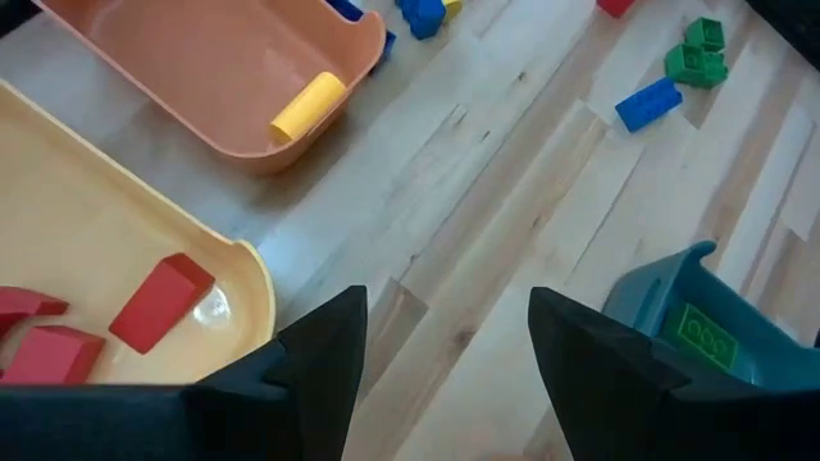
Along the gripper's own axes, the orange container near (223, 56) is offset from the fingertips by 16.0 cm to the left, 7.6 cm up and 25.4 cm forward.
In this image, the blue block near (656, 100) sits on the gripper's right.
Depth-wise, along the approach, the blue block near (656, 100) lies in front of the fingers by 34.0 cm.
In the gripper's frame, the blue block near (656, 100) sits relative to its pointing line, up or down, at 4.1 cm up.
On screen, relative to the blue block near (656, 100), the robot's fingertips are lower.
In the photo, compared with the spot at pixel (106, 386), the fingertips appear higher.
